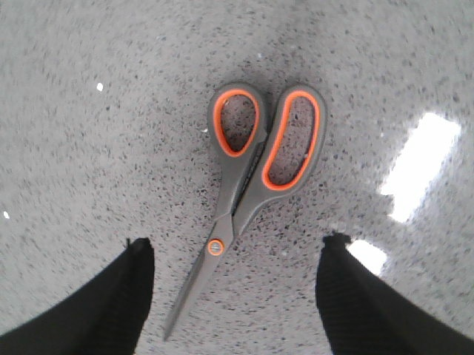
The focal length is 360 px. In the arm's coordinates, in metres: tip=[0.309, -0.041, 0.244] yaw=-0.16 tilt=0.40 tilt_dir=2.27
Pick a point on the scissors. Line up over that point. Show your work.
Scissors: pixel (247, 188)
Spot straight below the gripper: (289, 198)
Gap right in the picture ≈ -0.027 m
Gap up in the picture ≈ 0.005 m
Picture right, in the arm's axes = (cos(yaw), sin(yaw)) = (cos(-0.16), sin(-0.16)) = (0.987, -0.159)
Picture up, in the arm's axes = (-sin(yaw), cos(yaw)) = (0.159, 0.987)
Move = gap right * picture right + gap up * picture up = -0.027 * (0.987, -0.159) + 0.005 * (0.159, 0.987) = (-0.026, 0.009) m
Goal = tip + move = (0.309, -0.041) + (-0.026, 0.009) = (0.283, -0.032) m
Distance to move = sqrt((-0.026)^2 + 0.009^2) = 0.028 m
Already lined up (within 0.02 m)? 0.028 >= 0.02, so no
